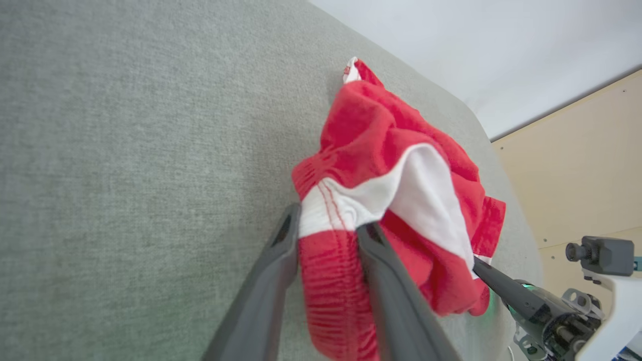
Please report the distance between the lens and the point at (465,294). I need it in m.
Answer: About 0.110 m.
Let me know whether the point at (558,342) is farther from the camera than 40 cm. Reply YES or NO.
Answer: NO
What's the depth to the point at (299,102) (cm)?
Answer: It's roughly 17.3 cm from the lens.
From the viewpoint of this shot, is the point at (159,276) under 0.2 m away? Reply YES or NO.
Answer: YES
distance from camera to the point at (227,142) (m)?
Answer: Roughly 0.127 m from the viewpoint.
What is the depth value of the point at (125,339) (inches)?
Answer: About 3.1 in.
